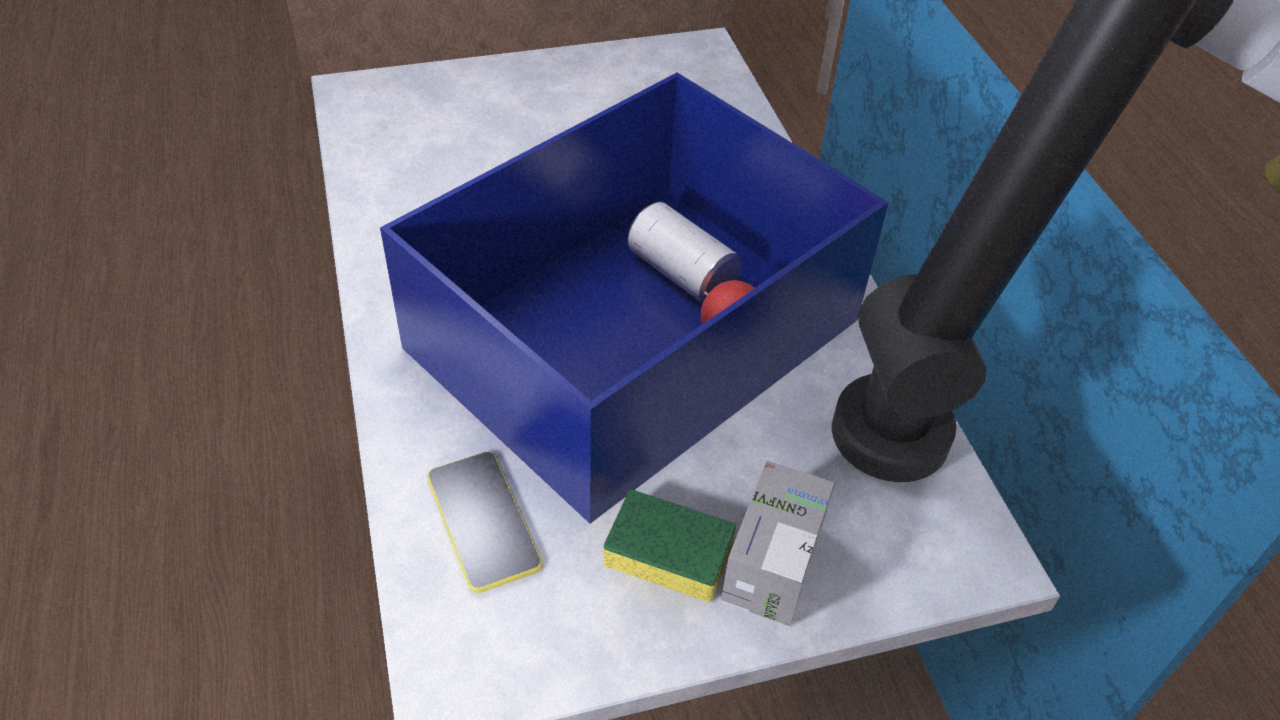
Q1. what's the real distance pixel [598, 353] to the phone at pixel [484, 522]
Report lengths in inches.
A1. 9.5

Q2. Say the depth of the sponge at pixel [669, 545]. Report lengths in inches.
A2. 38.5

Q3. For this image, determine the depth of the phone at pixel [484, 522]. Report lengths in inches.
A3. 40.1

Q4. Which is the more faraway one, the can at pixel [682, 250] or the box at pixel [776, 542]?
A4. can

